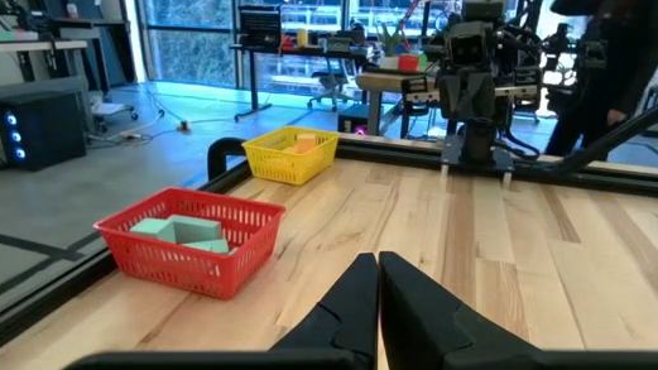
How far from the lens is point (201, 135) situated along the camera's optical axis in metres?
4.063

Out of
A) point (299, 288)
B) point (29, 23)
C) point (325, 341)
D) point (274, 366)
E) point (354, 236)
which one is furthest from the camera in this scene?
point (29, 23)

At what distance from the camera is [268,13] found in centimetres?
450.6

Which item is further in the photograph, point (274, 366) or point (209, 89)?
point (209, 89)

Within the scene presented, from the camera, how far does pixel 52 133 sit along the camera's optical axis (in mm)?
3213

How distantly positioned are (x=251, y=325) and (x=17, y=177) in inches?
134.42

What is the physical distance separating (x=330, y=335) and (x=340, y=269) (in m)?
0.378

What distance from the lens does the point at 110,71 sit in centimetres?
480.5

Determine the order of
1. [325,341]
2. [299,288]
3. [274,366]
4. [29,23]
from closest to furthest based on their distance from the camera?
[274,366]
[325,341]
[299,288]
[29,23]

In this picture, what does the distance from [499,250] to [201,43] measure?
5325mm

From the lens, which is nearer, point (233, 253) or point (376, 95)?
point (233, 253)

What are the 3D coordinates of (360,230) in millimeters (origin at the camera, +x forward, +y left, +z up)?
(519, -40, -58)

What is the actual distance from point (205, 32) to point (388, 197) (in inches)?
201.28

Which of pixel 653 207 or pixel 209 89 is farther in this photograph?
pixel 209 89

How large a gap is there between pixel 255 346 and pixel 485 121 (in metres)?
0.552

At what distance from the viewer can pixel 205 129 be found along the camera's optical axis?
4306 millimetres

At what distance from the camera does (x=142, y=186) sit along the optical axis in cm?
289.7

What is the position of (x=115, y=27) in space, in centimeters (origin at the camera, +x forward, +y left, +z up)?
(467.4, 239.1, 176.7)

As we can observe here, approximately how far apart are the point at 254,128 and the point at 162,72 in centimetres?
198.5

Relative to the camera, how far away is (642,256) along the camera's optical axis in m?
0.474

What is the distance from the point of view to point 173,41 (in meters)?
5.214

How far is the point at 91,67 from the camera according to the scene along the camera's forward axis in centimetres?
438.7

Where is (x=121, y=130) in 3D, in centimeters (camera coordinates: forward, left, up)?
(405.2, 202.4, 52.9)
